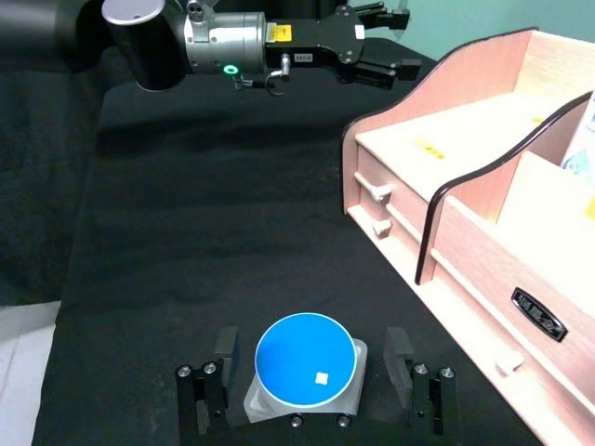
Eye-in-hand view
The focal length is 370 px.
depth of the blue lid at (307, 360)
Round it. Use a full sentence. Measured from the camera, the blue lid at (307, 360) is 19 cm away.
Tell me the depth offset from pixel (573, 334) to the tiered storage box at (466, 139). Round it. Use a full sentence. Measured from the camera, the tiered storage box at (466, 139) sits behind pixel (573, 334) by 12 cm.
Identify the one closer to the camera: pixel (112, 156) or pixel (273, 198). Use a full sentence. Comparing pixel (112, 156) with pixel (273, 198), the nearer to the camera is pixel (273, 198).
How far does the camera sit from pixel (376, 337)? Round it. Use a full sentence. Looking through the camera, pixel (376, 337) is about 26 cm away.
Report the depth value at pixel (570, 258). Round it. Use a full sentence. The distance between the lens and pixel (570, 258) is 22 cm.
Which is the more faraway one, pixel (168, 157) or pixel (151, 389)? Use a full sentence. Of pixel (168, 157) and pixel (151, 389), the camera is farther from pixel (168, 157).
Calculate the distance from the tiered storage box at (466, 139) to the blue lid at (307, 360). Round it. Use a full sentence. As the crow flies, the tiered storage box at (466, 139) to the blue lid at (307, 360) is 21 cm.
